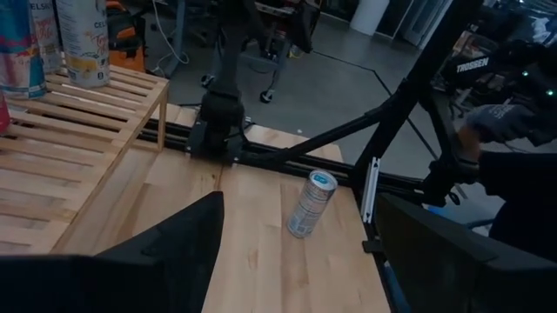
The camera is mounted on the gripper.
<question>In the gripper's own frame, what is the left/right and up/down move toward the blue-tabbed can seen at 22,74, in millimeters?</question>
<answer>left: 338 mm; up: 36 mm</answer>
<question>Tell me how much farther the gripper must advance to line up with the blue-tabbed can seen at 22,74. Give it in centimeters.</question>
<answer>approx. 27.1 cm</answer>
